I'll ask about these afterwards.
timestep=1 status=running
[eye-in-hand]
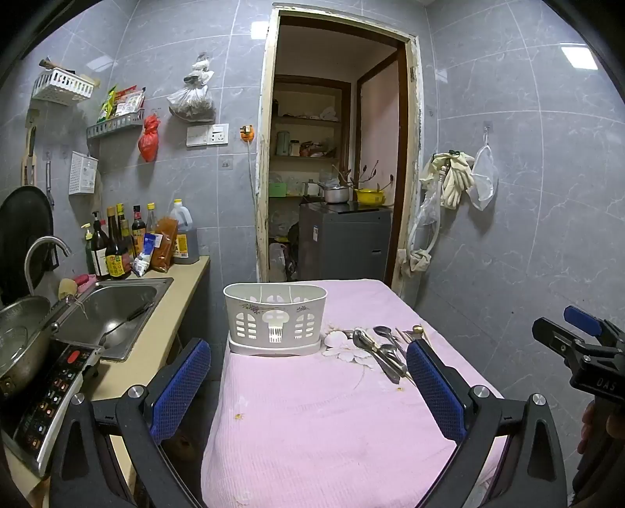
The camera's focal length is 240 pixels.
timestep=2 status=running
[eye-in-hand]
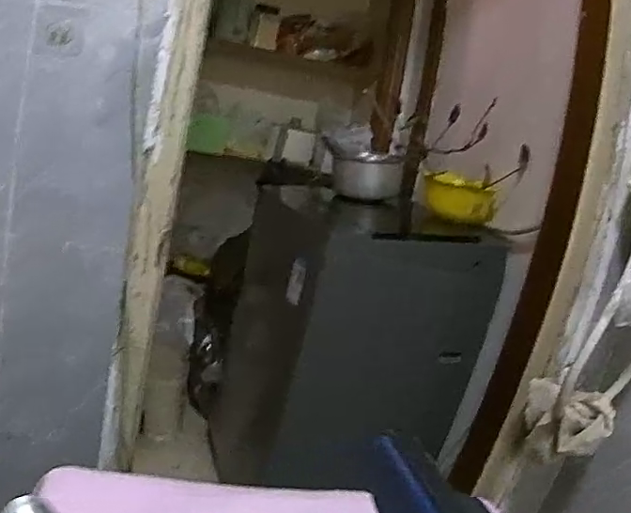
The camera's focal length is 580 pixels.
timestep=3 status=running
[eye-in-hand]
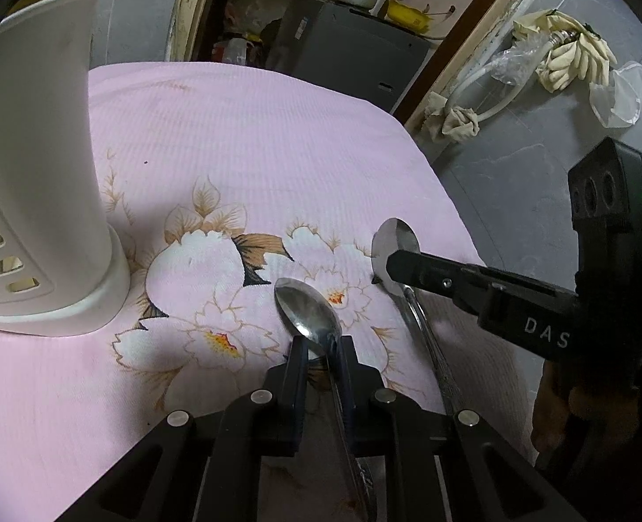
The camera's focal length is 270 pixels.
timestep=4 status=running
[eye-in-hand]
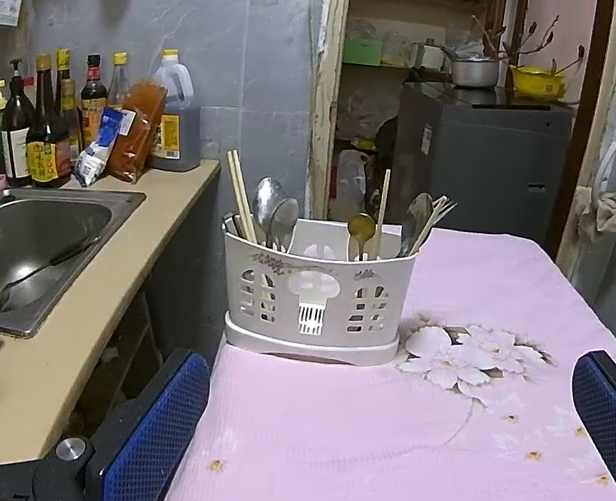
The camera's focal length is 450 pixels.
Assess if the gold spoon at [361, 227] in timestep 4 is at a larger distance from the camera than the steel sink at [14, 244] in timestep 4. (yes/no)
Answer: No.
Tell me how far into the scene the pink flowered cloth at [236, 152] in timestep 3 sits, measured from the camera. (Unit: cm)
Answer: Its depth is about 18.4 centimetres.
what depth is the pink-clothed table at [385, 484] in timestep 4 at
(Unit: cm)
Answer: Somewhere near 32.3 centimetres.
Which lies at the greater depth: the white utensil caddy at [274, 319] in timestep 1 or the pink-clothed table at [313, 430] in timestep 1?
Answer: It's the white utensil caddy.
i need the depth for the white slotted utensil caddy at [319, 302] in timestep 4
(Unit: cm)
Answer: 42.3 centimetres or so.
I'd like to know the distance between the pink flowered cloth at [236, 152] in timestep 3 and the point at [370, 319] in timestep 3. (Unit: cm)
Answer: Roughly 14.9 centimetres.
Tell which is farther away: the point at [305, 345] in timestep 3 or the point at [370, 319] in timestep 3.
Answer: The farther one is the point at [370, 319] in timestep 3.
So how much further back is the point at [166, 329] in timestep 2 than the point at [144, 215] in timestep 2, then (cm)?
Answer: By about 96.2 centimetres.
